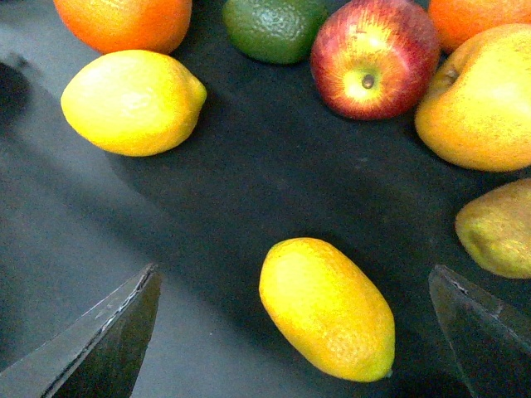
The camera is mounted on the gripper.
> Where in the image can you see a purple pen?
This photo doesn't show any purple pen.
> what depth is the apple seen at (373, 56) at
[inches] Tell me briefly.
Maybe 7.6 inches.
